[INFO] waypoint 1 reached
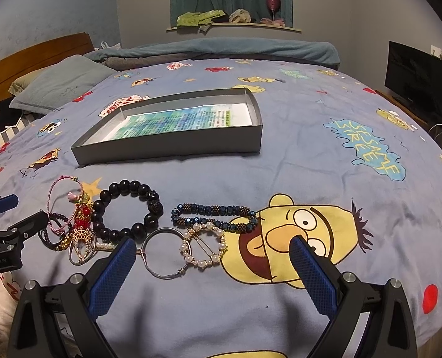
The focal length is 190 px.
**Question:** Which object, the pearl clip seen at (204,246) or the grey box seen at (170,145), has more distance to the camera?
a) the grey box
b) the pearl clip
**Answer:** a

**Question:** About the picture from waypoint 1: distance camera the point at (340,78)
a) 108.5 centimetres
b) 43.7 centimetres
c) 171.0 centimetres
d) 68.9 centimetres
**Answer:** d

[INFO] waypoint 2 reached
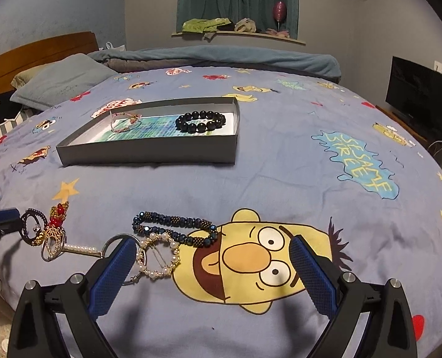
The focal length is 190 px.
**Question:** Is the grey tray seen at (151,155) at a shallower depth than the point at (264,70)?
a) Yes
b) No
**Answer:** a

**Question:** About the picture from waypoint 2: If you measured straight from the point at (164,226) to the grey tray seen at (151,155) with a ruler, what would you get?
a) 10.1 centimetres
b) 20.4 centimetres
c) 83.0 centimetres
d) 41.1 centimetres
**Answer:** a

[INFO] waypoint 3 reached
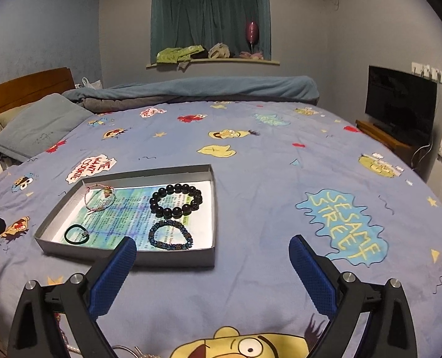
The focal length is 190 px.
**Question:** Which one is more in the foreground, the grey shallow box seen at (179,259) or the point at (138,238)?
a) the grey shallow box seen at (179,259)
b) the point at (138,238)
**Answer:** a

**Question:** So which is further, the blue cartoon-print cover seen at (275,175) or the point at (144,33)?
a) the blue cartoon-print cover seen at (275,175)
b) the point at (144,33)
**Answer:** b

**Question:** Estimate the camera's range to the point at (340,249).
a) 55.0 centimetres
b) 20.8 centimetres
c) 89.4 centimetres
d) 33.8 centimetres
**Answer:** b

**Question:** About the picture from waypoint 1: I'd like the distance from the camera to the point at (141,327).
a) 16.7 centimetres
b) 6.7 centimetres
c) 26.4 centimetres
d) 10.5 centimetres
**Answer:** d

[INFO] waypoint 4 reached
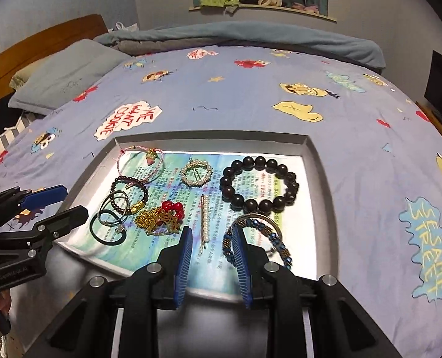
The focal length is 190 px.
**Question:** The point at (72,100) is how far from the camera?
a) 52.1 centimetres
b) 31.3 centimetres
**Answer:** a

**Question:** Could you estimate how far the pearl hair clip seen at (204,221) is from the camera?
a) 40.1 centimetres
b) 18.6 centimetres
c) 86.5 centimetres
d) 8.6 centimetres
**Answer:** b

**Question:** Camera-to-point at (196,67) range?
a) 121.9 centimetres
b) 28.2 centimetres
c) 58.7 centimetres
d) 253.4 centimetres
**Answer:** c

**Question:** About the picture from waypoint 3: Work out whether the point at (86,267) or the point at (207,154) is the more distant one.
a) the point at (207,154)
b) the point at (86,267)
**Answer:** a

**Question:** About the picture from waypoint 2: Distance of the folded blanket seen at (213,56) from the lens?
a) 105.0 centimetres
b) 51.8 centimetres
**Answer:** a

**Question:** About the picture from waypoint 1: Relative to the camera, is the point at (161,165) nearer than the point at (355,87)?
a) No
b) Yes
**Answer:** b

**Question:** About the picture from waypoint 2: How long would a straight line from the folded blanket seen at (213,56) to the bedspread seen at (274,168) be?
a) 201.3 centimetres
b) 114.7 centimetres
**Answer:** b

